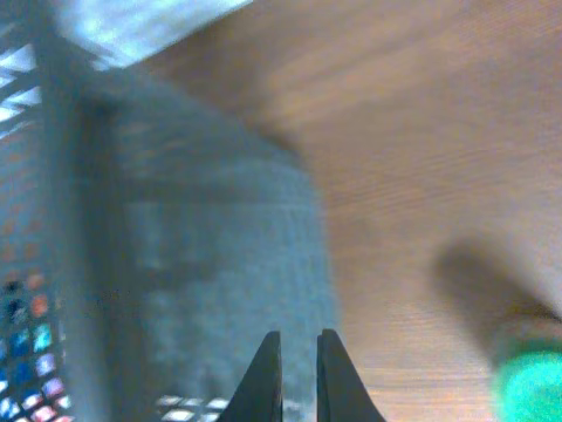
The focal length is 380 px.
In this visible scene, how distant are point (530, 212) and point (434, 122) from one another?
0.343 feet

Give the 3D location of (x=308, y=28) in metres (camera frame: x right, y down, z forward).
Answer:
(0.028, -0.179, 0.371)

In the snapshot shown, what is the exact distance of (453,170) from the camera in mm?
308

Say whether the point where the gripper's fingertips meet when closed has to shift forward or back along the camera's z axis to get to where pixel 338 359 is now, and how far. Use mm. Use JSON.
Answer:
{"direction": "back", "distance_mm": 19}

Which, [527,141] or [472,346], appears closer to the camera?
[527,141]

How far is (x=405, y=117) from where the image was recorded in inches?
12.87

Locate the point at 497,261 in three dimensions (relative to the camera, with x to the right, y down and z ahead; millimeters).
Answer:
(174, 41, 293)

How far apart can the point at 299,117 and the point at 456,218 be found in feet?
0.578

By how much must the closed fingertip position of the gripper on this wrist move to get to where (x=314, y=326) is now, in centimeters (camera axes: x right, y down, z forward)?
(2.3, 6.5, 23.4)

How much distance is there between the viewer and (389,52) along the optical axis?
1.092 feet

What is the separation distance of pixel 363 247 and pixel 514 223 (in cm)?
12.6

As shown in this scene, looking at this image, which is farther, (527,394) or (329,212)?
(329,212)

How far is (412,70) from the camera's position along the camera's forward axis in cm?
32.3

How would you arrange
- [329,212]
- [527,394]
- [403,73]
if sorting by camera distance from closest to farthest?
1. [527,394]
2. [403,73]
3. [329,212]

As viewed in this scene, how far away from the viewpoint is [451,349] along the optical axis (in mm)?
311

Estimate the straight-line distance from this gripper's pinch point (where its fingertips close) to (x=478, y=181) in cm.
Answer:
26.3

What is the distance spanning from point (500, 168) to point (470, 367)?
0.166 meters

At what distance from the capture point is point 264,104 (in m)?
0.398

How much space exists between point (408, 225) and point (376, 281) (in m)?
0.059

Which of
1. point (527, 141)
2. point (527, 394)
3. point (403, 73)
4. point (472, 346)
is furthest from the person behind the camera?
point (403, 73)

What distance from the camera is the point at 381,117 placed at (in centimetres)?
33.8

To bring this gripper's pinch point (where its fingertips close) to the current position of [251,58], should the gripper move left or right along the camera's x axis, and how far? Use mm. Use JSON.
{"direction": "left", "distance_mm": 37}

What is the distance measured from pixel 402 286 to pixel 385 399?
0.346 ft

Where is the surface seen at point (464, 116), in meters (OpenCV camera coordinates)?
(0.152, -0.078, 0.303)

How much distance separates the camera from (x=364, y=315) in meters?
0.349

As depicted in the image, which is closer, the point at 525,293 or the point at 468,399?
the point at 525,293

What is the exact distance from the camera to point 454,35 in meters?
0.305
